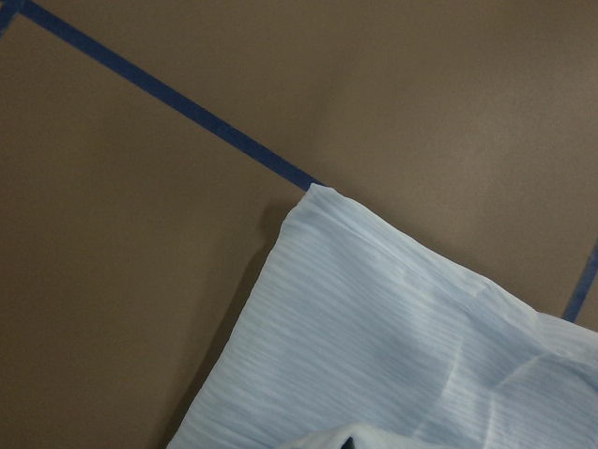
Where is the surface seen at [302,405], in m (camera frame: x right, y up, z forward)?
(0.002, -0.105, 0.253)

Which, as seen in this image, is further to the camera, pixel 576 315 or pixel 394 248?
pixel 576 315

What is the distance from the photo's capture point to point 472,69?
0.944 ft

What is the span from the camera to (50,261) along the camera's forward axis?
24.3cm

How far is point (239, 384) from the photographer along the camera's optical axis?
0.815 feet

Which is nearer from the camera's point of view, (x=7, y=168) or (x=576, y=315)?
(x=7, y=168)

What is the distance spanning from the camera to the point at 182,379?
9.81 inches

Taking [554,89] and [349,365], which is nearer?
[349,365]

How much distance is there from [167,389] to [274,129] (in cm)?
16.4

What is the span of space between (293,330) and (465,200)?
0.136 m

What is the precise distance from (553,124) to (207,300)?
0.254m

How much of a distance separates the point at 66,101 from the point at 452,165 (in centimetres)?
23.7

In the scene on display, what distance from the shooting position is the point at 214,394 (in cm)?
24.8

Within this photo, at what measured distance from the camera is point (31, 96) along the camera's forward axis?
0.815 ft

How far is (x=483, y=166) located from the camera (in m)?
0.284

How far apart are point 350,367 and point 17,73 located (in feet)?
0.844

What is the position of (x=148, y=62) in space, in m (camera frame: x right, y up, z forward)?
(-0.089, 0.096, 0.259)

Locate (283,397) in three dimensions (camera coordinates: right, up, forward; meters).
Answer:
(-0.009, -0.100, 0.252)

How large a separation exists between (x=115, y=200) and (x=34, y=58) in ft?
0.308

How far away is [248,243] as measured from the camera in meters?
0.259

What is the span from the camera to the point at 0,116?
24.5cm
